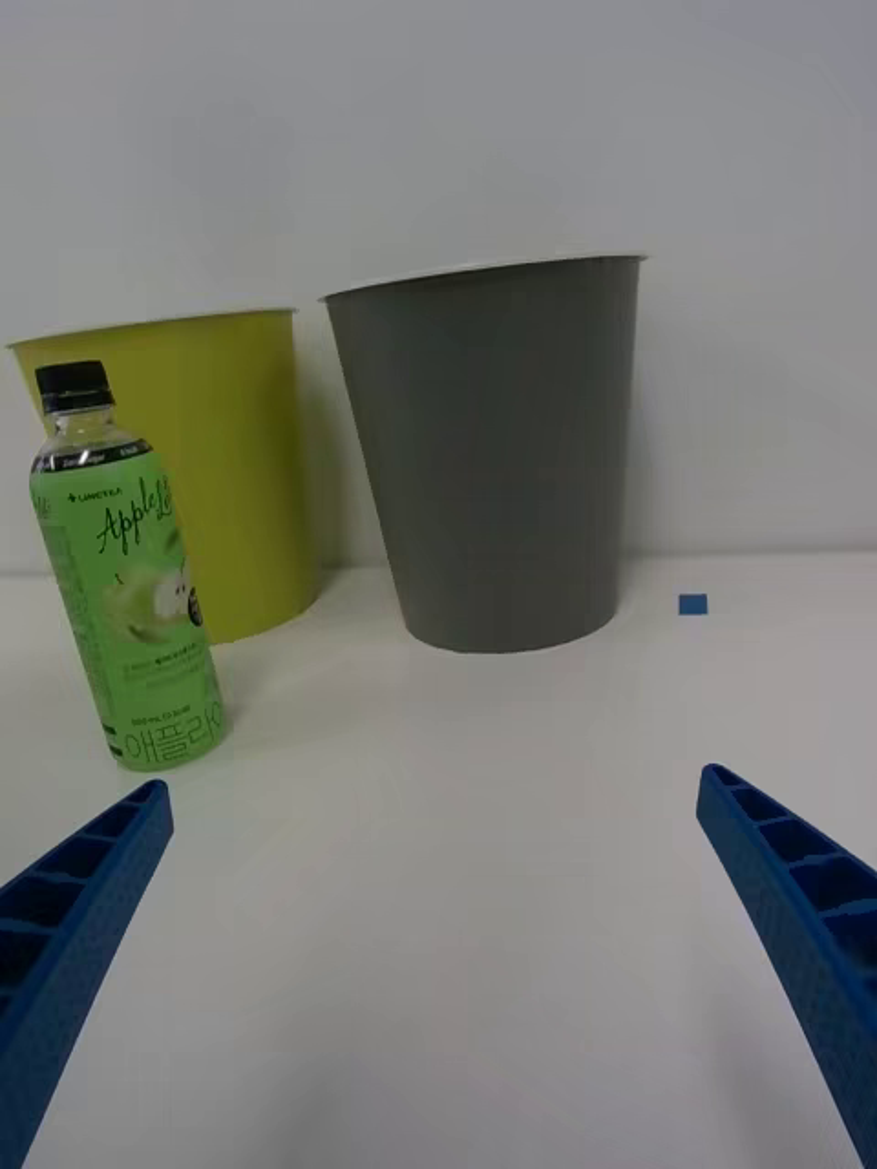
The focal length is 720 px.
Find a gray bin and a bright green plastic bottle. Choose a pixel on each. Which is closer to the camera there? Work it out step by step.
Gray bin: pixel (497, 457), depth: about 41.2 cm
Bright green plastic bottle: pixel (126, 578), depth: about 34.3 cm
Compare the depths: 34.3 < 41.2
Closer: bright green plastic bottle
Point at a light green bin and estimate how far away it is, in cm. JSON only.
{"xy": [216, 468], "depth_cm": 49.5}
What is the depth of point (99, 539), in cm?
33.4
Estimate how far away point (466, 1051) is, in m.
0.21
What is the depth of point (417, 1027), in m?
0.22
